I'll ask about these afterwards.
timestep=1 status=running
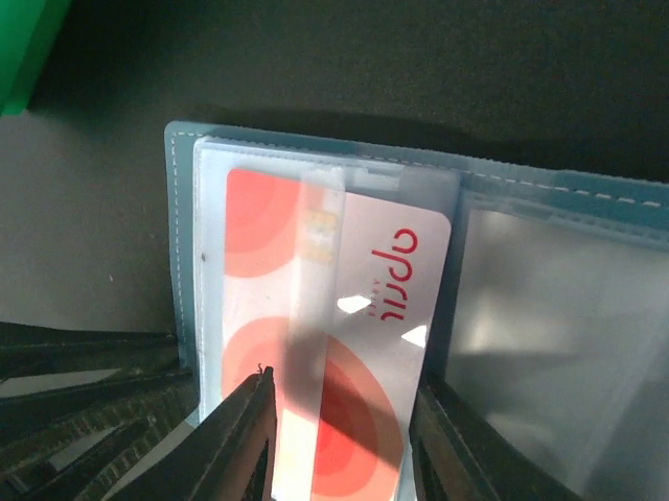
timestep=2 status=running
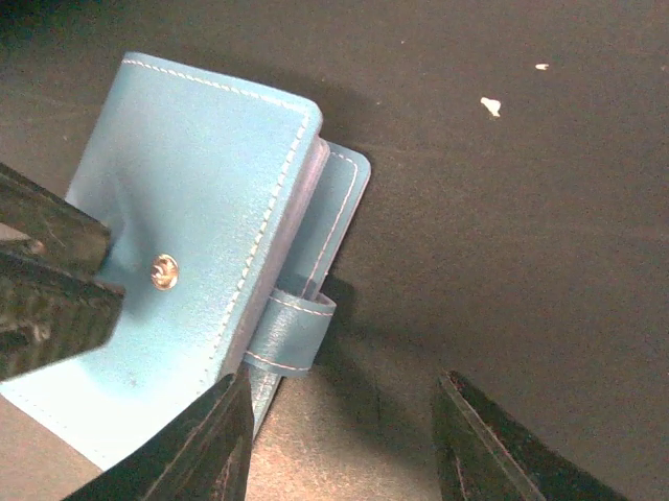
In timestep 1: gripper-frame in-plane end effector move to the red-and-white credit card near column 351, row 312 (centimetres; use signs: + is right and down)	[+0, -2]
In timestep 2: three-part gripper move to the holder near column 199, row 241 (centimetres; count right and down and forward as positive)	[-4, -3, +2]
